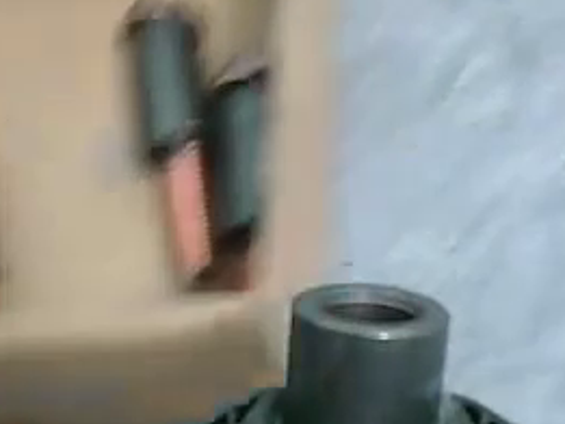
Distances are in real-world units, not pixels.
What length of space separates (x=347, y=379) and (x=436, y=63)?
0.457 ft

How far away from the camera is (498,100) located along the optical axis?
226mm

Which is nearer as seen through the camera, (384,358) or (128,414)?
(384,358)

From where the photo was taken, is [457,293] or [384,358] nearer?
[384,358]

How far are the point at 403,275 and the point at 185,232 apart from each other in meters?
0.05

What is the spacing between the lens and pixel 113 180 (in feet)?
0.79

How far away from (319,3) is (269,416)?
0.404ft

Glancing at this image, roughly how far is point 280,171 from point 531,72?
8.2cm

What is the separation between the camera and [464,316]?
0.667 feet

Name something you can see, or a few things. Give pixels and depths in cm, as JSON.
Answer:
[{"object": "upright sleeve", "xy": [362, 362], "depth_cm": 11.0}]

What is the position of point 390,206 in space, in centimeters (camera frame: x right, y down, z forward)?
(2.4, -0.1, 22.0)

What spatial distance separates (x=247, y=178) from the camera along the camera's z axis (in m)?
0.21

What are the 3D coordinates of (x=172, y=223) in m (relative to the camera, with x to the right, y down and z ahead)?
(-0.025, 0.003, 0.227)

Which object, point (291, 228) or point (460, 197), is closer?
point (291, 228)

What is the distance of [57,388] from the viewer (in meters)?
0.19

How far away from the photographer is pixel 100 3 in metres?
0.27

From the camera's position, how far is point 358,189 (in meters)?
0.22

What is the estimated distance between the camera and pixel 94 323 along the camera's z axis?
167mm
